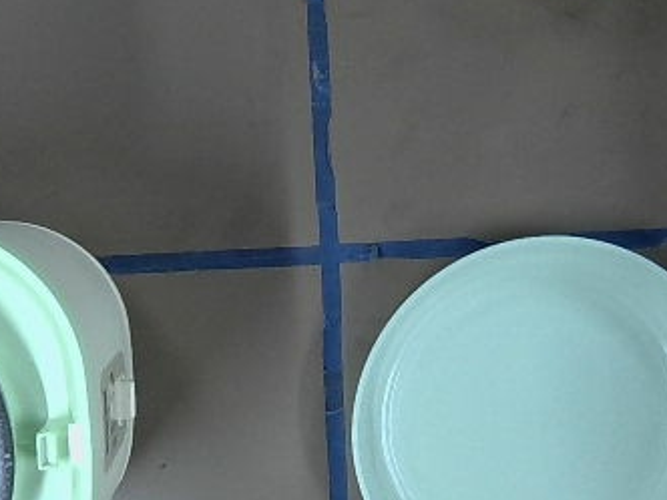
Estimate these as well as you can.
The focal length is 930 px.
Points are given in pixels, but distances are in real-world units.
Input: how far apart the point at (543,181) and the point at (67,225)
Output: 249 mm
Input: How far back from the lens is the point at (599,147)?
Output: 494 mm
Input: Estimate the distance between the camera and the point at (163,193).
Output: 483 mm
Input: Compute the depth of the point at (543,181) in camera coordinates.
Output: 494 mm
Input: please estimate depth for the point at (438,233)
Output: 492 mm
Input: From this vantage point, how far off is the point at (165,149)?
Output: 482 mm
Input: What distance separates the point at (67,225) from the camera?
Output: 482 mm
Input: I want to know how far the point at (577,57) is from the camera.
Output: 491 mm
